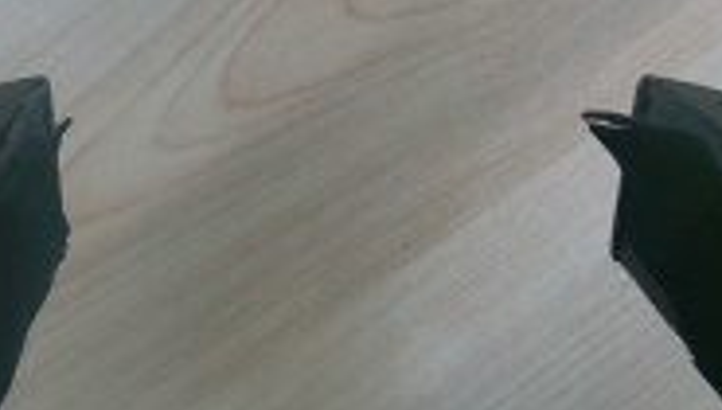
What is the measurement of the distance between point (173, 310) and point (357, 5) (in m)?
0.069

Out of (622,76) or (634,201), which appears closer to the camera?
(634,201)

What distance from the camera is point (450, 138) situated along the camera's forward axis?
0.551ft

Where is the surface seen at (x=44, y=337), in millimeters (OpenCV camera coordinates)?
(-60, 25, 157)

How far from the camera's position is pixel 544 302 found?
0.563 ft

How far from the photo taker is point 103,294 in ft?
0.519

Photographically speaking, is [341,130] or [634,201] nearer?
[634,201]

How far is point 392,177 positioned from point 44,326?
72 millimetres

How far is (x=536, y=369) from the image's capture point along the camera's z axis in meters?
0.171

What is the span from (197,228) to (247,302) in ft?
0.056

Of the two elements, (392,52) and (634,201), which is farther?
(392,52)

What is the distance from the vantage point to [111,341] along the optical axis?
159 mm

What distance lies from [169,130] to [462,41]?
0.060 metres

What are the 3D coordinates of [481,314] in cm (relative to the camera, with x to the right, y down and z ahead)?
(2.3, 2.1, 17.0)

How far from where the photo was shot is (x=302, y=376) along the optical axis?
6.47 inches

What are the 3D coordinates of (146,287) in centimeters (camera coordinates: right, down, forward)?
(-4.1, 1.5, 15.9)

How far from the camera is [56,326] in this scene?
0.157 m

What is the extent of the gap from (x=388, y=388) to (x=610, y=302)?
47 mm

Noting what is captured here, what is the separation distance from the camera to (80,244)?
15.7 centimetres

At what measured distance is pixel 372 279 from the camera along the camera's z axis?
166 millimetres

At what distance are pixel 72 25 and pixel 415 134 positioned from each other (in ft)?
0.228
